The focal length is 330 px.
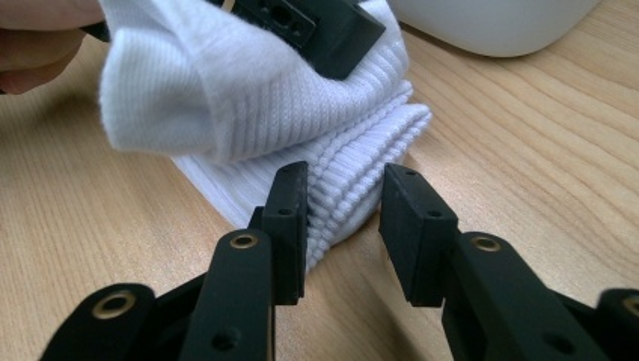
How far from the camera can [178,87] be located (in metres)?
0.075

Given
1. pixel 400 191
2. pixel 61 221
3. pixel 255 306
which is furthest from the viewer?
pixel 61 221

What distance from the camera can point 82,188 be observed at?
0.136 metres

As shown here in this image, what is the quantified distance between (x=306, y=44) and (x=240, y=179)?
1.73 inches

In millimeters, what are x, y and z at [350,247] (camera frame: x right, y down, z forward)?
(10, 22, 106)

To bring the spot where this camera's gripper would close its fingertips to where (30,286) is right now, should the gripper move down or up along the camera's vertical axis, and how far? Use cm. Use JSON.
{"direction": "down", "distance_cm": 3.2}

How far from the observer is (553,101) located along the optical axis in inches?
4.97

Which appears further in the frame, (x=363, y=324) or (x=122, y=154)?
(x=122, y=154)

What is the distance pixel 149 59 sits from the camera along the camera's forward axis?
0.208 feet

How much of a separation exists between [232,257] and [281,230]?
0.012 meters

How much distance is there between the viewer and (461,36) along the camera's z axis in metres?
0.134

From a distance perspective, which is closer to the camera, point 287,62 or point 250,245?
point 250,245

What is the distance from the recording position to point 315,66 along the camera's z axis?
88 millimetres

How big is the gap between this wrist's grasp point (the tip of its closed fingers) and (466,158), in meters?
0.048

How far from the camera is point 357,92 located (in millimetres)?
95

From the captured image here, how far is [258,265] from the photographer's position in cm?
6.1

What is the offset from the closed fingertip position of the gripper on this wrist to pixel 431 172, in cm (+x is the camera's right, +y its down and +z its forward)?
(3.2, -0.9, 0.7)

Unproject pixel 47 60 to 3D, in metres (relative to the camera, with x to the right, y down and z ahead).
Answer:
(-0.104, -0.046, 0.125)

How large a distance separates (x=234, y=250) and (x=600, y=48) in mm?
166

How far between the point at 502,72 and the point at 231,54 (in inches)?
4.58

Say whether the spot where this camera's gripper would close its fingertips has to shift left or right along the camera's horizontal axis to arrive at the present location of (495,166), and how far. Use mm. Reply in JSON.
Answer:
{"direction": "right", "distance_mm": 54}

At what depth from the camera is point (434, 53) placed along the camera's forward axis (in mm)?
147

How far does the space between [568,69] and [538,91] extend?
0.017m

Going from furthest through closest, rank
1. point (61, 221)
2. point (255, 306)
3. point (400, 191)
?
point (61, 221) → point (400, 191) → point (255, 306)

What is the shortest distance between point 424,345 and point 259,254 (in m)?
0.061

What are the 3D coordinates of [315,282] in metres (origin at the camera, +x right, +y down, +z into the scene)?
(-0.001, 0.033, 0.106)
